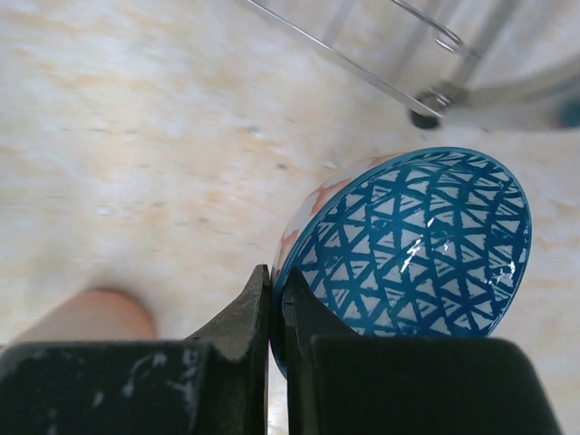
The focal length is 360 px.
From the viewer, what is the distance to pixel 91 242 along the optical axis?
27.4cm

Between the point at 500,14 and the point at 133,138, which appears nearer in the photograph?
the point at 500,14

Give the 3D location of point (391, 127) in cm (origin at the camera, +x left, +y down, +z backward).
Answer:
(-6.6, -6.1, -23.1)

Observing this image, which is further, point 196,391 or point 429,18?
point 429,18

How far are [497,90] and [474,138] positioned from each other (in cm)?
3.1

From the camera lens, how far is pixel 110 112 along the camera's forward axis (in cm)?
24.2

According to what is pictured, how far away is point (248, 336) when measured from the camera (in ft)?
0.24

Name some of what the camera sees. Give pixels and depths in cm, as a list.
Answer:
- blue patterned bowl [426,240]: 17.7 cm

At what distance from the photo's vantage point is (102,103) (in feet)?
0.79

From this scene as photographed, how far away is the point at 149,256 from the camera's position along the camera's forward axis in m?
0.27

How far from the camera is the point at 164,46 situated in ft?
0.74

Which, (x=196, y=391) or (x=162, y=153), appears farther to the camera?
(x=162, y=153)

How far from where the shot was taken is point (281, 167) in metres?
0.24

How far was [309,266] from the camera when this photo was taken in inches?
6.26

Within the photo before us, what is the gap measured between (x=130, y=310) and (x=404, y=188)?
0.22m

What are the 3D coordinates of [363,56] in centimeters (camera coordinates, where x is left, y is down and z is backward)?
(-4.6, -10.2, -21.9)

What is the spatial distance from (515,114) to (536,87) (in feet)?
0.06

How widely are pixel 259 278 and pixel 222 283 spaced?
0.537 feet
